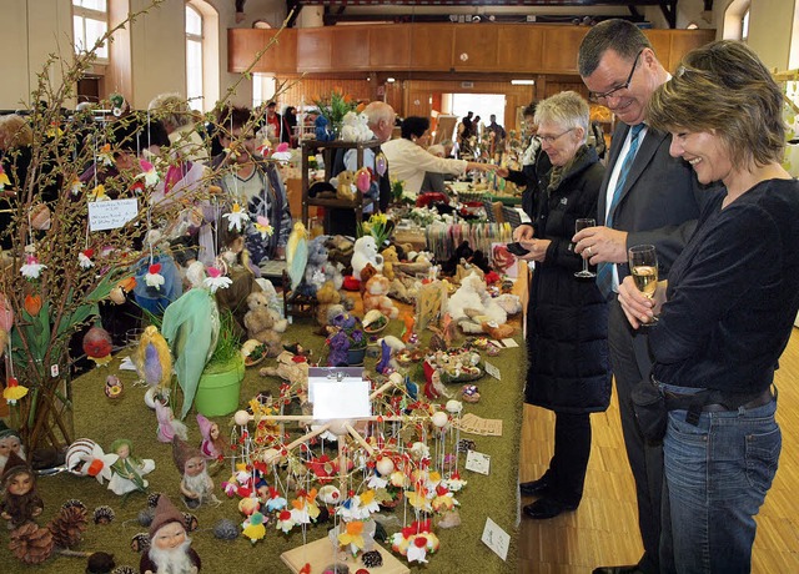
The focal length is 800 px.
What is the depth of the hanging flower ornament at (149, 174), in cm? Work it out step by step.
Edge pixels: (145, 159), (145, 187)
Physical span ~ 5.8 cm
Apparent span = 187 - 159 = 28 px
Depth = focal length * physical span / apparent span = 800 * 5.8 / 28 = 165.7 cm
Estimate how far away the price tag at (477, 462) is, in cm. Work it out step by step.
Edge pixels: (465, 462), (490, 462)
Physical span ~ 5.8 cm
Apparent span = 490 - 465 = 25 px
Depth = focal length * physical span / apparent span = 800 * 5.8 / 25 = 185.6 cm
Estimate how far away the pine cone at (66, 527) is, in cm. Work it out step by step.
Edge pixels: (69, 506), (68, 549)
Physical span ~ 7.8 cm
Apparent span = sqrt((69 - 68)**2 + (549 - 506)**2) = 43 px
Depth = focal length * physical span / apparent span = 800 * 7.8 / 43 = 145.1 cm
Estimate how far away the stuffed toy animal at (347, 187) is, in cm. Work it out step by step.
Edge pixels: (346, 171), (346, 199)
Physical span ~ 13.5 cm
Apparent span = 199 - 171 = 28 px
Depth = focal length * physical span / apparent span = 800 * 13.5 / 28 = 385.7 cm
